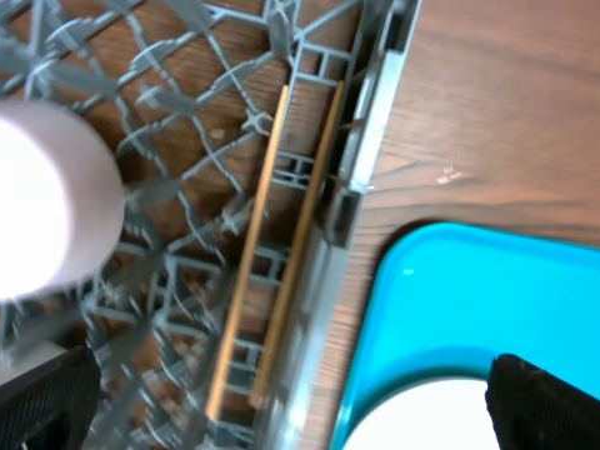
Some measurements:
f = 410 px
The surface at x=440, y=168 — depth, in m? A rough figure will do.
That's 0.30 m.

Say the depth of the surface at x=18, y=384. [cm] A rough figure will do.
The camera is 7 cm from the surface at x=18, y=384.

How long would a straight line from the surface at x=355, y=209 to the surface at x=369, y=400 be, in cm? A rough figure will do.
Roughly 20 cm.

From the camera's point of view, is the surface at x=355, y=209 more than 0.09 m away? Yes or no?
Yes

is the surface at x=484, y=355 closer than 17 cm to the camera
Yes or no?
No

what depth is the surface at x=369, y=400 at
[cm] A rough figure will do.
Its depth is about 33 cm.

